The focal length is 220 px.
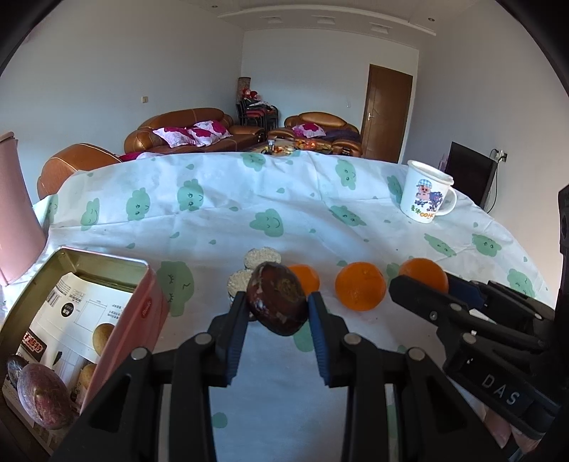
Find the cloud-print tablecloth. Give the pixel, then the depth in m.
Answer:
(284,199), 0.351 m

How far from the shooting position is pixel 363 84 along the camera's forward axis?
310.2 cm

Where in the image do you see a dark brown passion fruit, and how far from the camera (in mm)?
[277, 302], 106 mm

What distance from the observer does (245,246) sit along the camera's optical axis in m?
0.25

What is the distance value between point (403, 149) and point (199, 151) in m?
3.82

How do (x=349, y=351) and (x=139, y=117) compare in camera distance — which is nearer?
(x=349, y=351)

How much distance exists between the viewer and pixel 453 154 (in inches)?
55.68

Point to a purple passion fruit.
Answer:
(42, 396)

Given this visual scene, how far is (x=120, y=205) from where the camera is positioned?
28.2 centimetres

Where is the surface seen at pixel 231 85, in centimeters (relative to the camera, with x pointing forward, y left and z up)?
(340.3, 93.1, 311.2)

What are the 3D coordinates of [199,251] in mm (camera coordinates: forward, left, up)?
(230, 88, -9)

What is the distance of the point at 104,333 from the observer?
0.11 m

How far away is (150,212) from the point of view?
292mm

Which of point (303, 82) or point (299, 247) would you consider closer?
point (299, 247)

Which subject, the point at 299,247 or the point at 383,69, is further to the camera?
the point at 383,69

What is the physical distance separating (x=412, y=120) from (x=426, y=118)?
59.0 centimetres

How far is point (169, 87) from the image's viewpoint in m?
2.16

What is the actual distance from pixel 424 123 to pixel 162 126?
4038 mm

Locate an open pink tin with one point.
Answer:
(117, 320)

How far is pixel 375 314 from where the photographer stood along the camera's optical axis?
0.588 feet

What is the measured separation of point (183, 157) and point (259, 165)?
135mm
